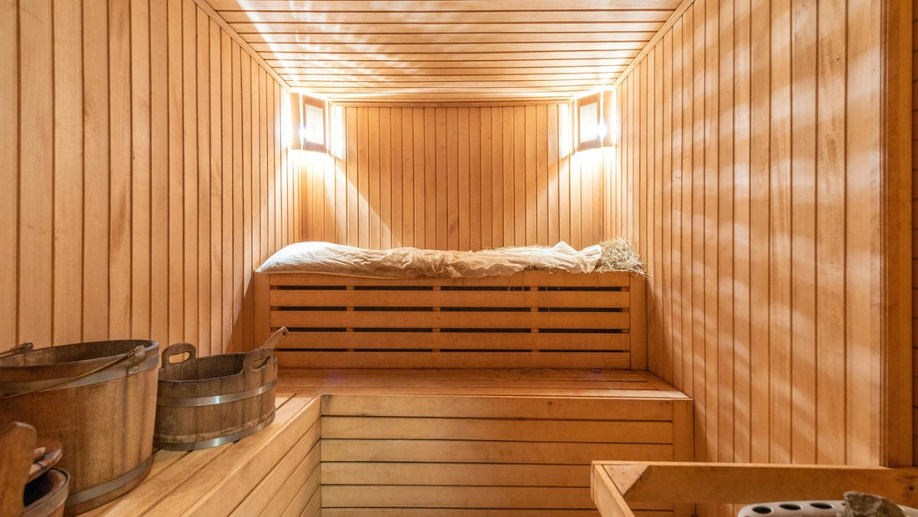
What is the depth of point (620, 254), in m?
2.90
